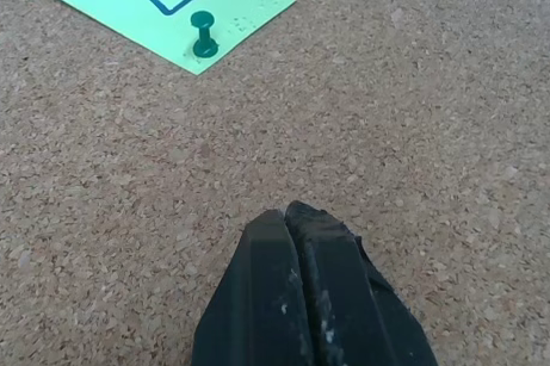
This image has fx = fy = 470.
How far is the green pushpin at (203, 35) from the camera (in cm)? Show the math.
Real span ≈ 1.4 cm
Edges: (202, 10), (205, 57)
Apparent span = sqrt((205 - 202)^2 + (57 - 10)^2) = 47 px
Distance from the camera = focal length * real span / apparent span = 470 * 1.4 / 47 = 14.0 cm
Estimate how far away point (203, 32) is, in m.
0.140
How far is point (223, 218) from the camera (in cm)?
10.9
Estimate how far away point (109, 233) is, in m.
0.107
